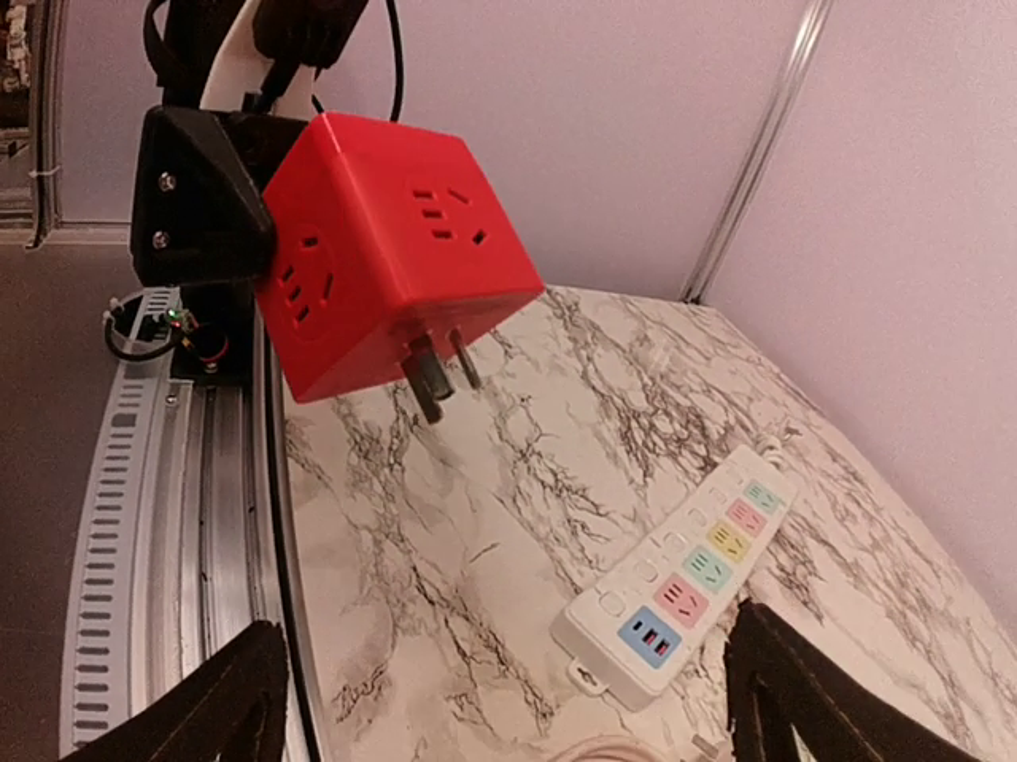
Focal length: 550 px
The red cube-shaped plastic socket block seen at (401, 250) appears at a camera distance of 12.1 cm.
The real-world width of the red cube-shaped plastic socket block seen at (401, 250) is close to 7.5 cm.
